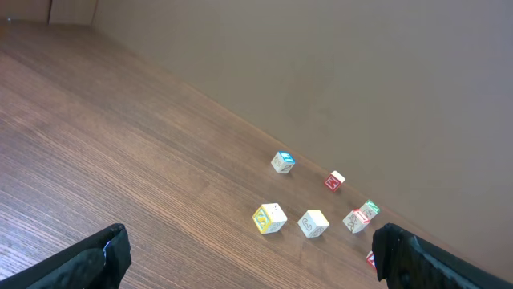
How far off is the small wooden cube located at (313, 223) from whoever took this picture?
38.5 cm.
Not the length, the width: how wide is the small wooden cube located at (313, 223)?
3.9 cm.
